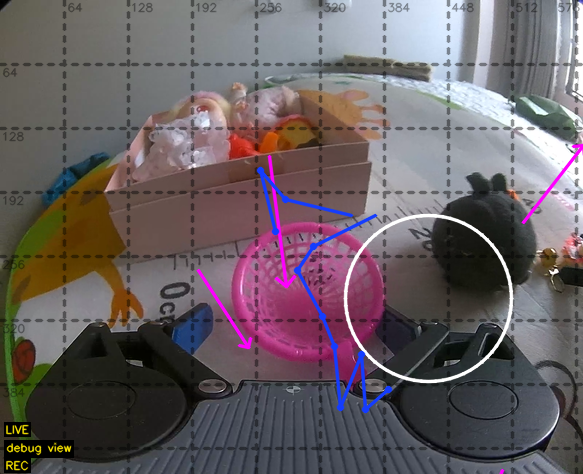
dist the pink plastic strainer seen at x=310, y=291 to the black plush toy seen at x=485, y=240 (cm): 11
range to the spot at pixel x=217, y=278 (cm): 18
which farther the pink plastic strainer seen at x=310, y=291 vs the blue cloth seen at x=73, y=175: blue cloth
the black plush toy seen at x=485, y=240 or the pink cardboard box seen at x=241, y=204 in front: black plush toy
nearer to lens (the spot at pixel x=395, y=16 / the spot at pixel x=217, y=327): spot at pixel x=217, y=327
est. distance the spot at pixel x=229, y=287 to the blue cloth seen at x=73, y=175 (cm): 106
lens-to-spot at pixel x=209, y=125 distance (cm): 20
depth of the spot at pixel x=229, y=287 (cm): 17
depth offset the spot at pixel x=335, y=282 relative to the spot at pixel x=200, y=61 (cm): -69
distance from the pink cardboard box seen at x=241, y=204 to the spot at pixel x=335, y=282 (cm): 9
